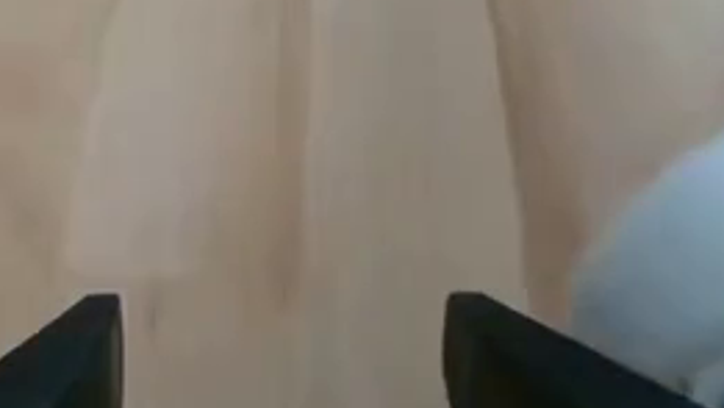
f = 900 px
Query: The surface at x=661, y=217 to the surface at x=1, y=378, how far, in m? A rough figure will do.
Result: Roughly 0.07 m.
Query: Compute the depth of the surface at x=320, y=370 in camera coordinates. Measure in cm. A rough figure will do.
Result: That's 17 cm.
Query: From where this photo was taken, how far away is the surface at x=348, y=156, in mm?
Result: I'd say 196 mm.
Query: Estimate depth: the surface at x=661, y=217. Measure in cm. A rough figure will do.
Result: 10 cm from the camera.
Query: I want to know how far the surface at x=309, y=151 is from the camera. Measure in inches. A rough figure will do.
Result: About 8 in from the camera.
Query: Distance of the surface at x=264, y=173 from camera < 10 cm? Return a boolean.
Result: false
